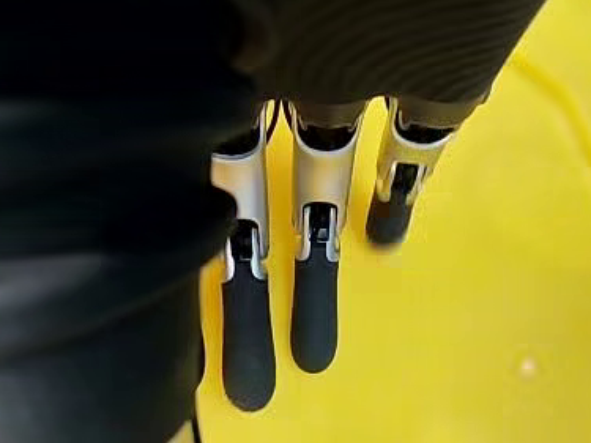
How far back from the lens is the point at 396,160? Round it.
14 centimeters.
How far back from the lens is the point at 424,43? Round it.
7 centimeters.
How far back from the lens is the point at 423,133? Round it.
12 centimeters.
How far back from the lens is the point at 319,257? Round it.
15 centimeters.
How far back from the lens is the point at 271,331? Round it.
14 centimeters.
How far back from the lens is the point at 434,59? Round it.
8 centimeters.
